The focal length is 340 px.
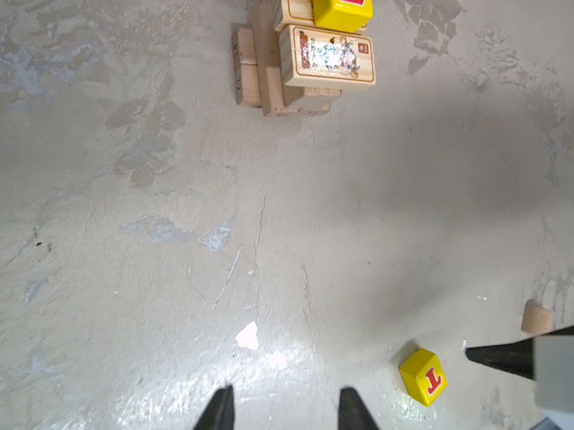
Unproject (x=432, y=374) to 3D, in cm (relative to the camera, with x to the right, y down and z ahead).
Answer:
(12.3, 12.5, 30.1)

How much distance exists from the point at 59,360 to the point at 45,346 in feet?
0.04

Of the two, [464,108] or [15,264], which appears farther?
[464,108]

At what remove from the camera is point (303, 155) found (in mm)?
270

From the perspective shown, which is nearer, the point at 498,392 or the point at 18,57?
the point at 18,57

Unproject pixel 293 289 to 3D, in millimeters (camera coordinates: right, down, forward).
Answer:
(4, 52, 266)

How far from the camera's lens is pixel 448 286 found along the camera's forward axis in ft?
1.11

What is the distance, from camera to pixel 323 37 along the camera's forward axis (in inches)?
7.61

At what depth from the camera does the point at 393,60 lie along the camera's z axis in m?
0.31

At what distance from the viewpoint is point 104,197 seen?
0.21m

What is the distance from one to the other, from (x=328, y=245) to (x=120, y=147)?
16.7 cm

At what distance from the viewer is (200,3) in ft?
0.77

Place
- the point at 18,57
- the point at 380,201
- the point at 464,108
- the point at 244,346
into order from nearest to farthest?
1. the point at 18,57
2. the point at 244,346
3. the point at 380,201
4. the point at 464,108

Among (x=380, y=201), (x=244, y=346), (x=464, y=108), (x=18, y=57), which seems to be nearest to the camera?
(x=18, y=57)

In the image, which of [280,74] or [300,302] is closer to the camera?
[280,74]

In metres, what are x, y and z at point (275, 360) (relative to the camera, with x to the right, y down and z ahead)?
(-0.009, 0.098, 0.260)

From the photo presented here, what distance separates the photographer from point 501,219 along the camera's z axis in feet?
1.24

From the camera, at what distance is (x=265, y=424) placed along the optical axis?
0.26 metres

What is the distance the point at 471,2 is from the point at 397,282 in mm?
306

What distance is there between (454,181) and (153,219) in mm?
288

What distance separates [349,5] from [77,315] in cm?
22.8

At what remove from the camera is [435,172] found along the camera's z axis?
0.33 metres

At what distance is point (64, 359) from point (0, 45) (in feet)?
0.56
